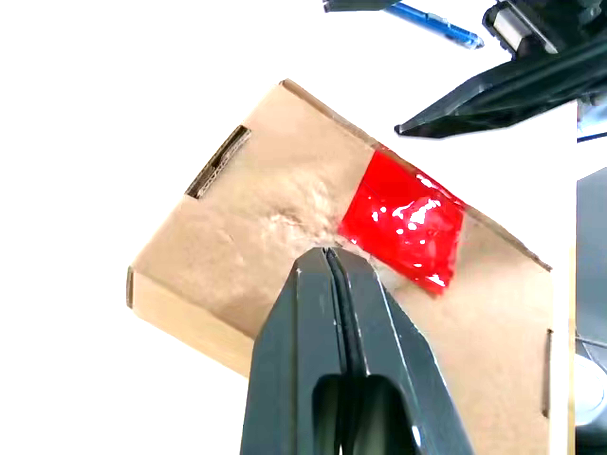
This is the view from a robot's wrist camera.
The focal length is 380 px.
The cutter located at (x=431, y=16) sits 26 cm from the camera.
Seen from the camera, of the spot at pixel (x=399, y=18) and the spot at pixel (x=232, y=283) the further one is the spot at pixel (x=399, y=18).
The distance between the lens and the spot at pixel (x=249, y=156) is 12 cm.
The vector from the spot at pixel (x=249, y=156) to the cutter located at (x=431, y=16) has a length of 22 cm.
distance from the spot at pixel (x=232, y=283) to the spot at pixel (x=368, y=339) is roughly 5 cm
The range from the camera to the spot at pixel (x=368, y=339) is 6 cm.
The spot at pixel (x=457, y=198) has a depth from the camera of 14 cm.
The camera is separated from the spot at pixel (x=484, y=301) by 13 cm.
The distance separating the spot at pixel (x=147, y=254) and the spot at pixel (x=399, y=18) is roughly 26 cm.
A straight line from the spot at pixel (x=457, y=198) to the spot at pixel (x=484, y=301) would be 4 cm long.
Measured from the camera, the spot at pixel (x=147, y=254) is 9 cm away.
